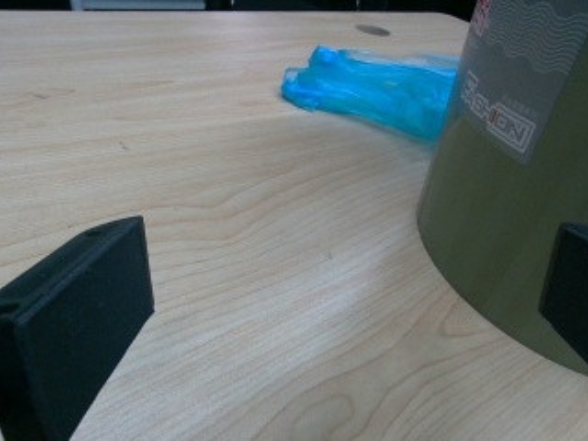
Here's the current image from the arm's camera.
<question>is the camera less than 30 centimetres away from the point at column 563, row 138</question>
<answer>Yes.</answer>
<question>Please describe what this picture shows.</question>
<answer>The picture shows a light wood-grain surface with an olive-green cylindrical object on the right, crumpled blue plastic behind it, and dark gripper fingers at the left and right edges.</answer>
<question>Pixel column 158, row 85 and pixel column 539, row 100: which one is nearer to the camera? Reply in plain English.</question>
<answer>Pixel column 539, row 100 is in front.</answer>
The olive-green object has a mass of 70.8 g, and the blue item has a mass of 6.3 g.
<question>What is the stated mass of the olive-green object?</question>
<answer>70.8 g</answer>
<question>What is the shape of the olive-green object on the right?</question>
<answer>It is cylindrical.</answer>
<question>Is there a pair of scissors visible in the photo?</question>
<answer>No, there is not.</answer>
